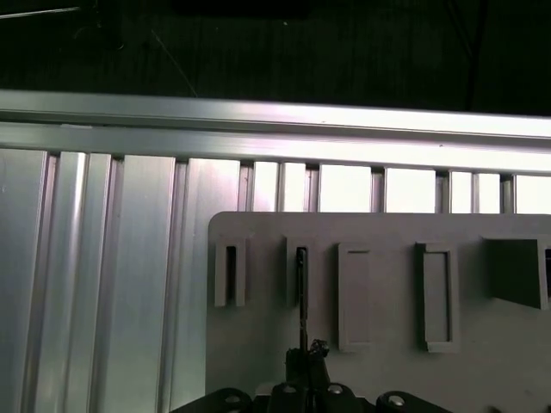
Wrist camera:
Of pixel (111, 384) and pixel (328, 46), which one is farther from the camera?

Pixel (328, 46).

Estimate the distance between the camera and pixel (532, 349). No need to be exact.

195 millimeters.

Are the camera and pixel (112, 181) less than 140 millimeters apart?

No.

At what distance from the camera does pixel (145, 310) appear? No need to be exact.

196 millimeters.

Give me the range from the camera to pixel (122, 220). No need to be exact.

200 millimeters.

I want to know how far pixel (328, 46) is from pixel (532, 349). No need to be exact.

1021 millimeters.

